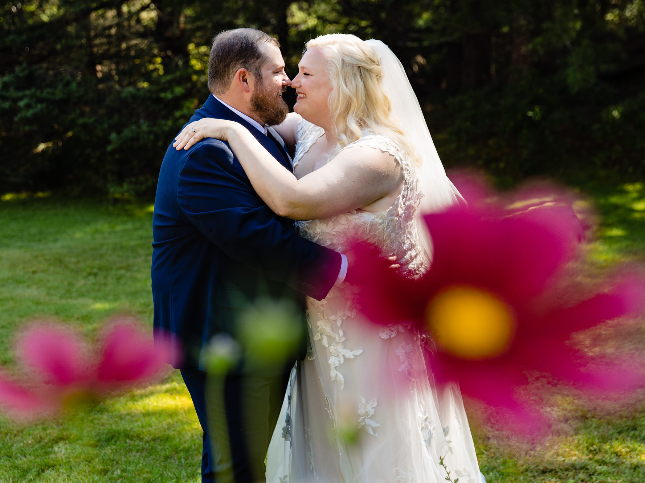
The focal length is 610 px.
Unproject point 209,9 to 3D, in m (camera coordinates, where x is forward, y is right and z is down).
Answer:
(9.82, -1.83, -3.76)

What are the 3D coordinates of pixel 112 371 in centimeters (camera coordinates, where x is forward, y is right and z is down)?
(496, -172, 107)

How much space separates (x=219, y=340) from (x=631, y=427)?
9.08ft

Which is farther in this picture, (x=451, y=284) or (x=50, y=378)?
(x=50, y=378)

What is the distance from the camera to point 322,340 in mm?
2536

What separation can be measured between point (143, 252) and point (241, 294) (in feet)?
21.6

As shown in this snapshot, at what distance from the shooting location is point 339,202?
2.22m

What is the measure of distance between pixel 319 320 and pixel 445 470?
877 millimetres

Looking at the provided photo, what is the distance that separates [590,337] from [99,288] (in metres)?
5.11

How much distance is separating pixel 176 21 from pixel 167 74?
1131 millimetres

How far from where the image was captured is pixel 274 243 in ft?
6.90

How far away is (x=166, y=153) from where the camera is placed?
2.29 m

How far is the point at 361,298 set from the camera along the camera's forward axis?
2.45 m

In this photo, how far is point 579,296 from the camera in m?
2.44

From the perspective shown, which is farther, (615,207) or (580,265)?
(615,207)

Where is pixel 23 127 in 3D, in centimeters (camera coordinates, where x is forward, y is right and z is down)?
(1034, -513, -195)

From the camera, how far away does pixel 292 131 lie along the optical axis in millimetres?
3017

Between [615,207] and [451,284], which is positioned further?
[615,207]

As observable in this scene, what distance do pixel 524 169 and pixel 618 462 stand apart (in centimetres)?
731

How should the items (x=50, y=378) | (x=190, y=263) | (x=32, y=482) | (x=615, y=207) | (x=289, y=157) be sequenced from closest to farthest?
(x=190, y=263), (x=289, y=157), (x=32, y=482), (x=50, y=378), (x=615, y=207)

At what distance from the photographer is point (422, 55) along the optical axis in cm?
1340

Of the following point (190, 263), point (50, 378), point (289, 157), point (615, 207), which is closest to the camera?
point (190, 263)

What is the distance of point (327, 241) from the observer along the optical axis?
2.36 meters
